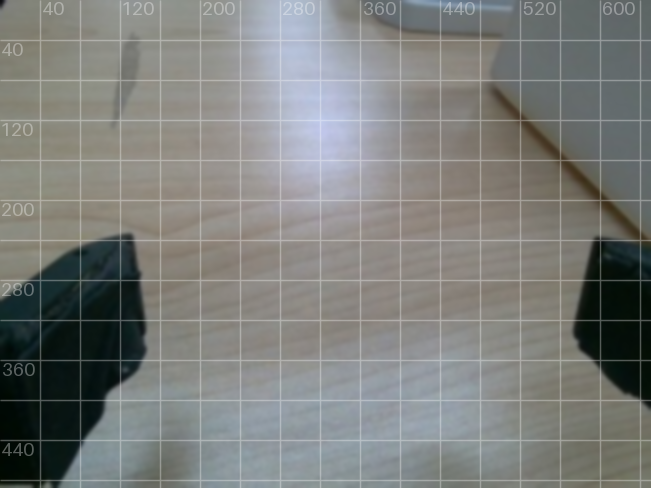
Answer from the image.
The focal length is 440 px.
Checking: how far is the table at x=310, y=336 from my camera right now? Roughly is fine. 126 millimeters
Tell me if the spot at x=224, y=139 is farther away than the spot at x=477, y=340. yes
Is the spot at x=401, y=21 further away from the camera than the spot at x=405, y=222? yes
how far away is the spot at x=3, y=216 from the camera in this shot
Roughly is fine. 139 millimeters
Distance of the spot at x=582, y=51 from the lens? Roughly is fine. 182 millimeters
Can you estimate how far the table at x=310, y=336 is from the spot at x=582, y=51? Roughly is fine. 162 millimeters
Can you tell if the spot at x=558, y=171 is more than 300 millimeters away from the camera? no
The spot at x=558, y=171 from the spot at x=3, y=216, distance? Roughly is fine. 217 millimeters
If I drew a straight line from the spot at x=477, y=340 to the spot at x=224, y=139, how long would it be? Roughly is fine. 122 millimeters
